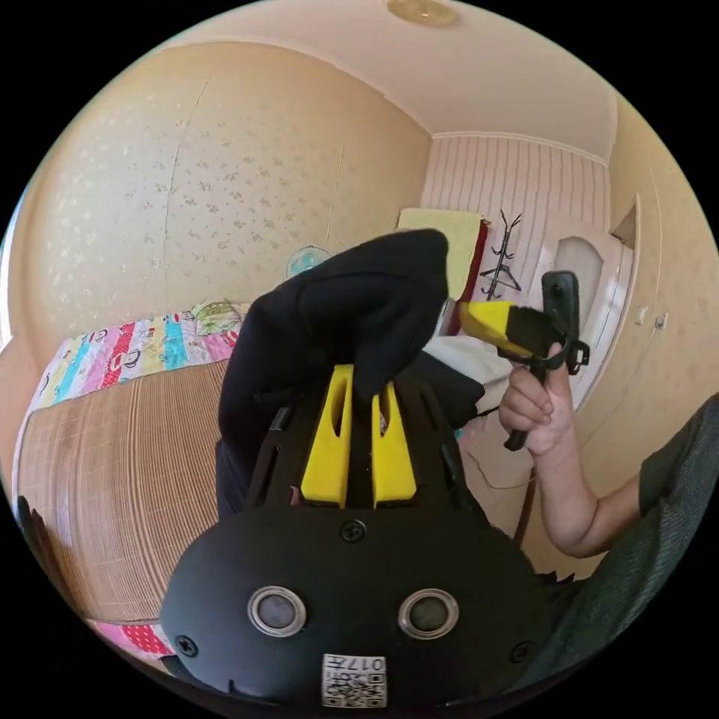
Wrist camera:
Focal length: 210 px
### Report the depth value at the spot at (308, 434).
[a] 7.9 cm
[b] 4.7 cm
[a]

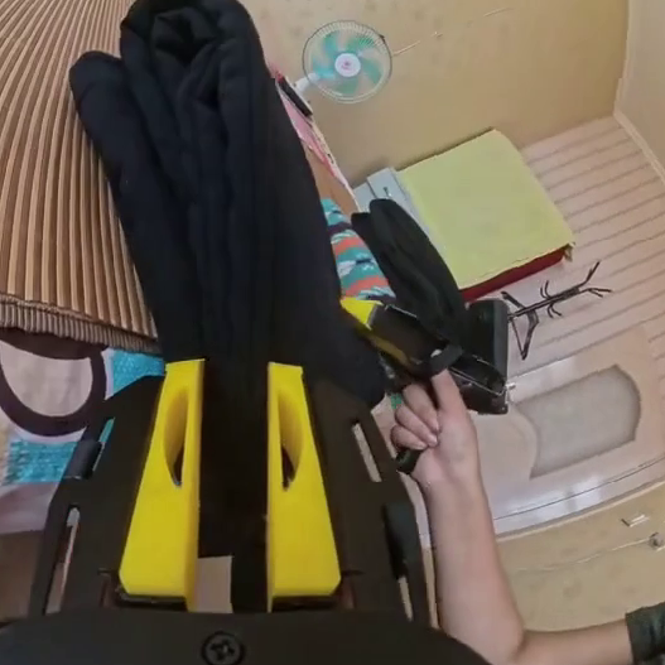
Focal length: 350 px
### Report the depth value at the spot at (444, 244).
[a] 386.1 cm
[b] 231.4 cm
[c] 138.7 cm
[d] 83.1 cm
[b]

